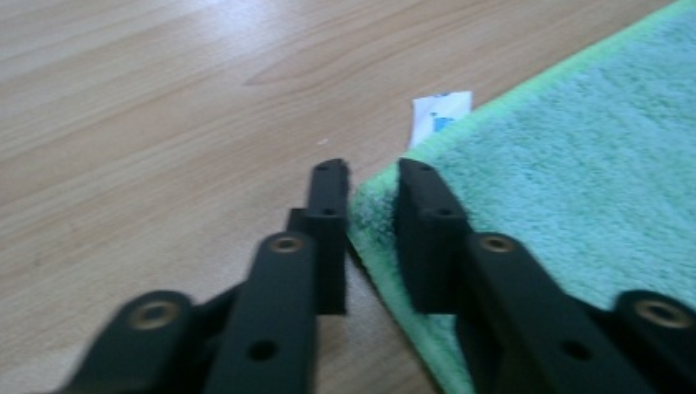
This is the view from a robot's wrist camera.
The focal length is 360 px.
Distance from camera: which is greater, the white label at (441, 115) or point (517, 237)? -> the white label at (441, 115)
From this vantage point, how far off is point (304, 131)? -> approximately 12.5 centimetres
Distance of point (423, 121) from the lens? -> approximately 12.9 centimetres
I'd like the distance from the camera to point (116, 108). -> approximately 12.6 centimetres
